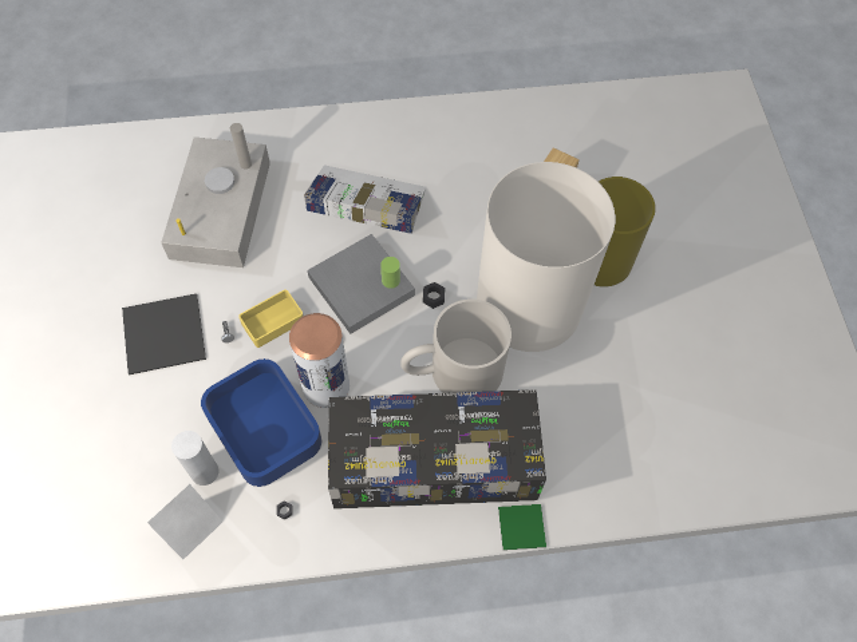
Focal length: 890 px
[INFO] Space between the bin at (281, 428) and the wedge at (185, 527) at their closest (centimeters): 4.6
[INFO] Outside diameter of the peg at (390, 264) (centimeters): 2.2
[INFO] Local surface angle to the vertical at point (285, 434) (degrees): 90
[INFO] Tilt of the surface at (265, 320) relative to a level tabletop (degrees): 1
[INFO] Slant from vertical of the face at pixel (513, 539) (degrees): 90
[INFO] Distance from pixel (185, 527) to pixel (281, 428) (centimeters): 14.6
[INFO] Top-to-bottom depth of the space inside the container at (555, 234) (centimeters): 18.7
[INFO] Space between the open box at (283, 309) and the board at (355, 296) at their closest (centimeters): 3.3
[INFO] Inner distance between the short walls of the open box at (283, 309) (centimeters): 6.1
